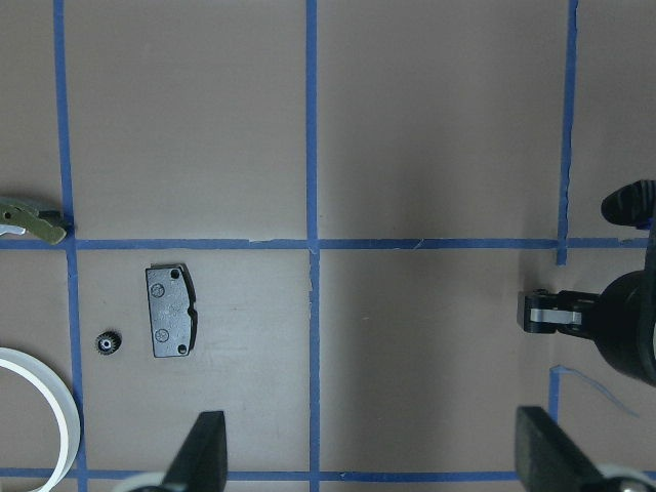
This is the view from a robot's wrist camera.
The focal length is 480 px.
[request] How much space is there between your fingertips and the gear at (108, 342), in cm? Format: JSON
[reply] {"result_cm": 39.1}
